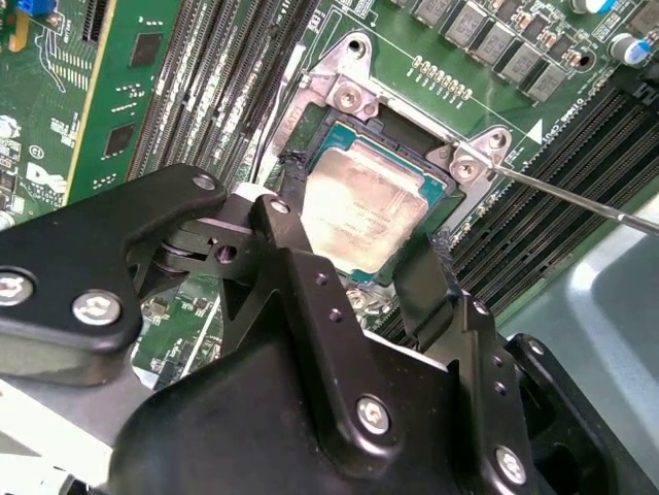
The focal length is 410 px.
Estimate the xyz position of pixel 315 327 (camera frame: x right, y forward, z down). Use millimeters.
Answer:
(-2, 72, 14)

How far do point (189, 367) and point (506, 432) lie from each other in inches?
6.98

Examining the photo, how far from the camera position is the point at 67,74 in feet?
0.430

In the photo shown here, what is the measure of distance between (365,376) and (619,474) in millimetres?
59

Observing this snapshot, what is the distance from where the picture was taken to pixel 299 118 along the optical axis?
13.4cm

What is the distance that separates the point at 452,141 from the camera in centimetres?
13.4

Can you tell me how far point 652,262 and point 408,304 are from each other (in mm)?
88

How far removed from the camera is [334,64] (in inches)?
4.89

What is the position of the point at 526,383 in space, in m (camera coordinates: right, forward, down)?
(0.051, 0.105, 0.036)

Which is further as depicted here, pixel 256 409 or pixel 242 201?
pixel 242 201

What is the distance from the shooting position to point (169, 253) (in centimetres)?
9.6

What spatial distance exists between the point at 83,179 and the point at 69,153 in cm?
3.7

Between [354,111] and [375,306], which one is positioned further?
[375,306]

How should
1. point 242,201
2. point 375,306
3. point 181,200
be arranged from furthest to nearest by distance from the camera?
point 375,306
point 242,201
point 181,200

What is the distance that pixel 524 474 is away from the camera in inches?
2.62

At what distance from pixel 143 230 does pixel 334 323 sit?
41mm

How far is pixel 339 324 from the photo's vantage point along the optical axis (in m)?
0.076

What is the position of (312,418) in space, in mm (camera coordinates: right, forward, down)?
(-2, 64, 27)

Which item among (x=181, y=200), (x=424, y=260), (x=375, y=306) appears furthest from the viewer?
(x=375, y=306)

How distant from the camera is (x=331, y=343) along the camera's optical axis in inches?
2.79

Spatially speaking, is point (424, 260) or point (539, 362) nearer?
point (539, 362)

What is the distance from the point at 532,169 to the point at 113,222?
13.3 cm

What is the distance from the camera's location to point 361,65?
12.4 cm
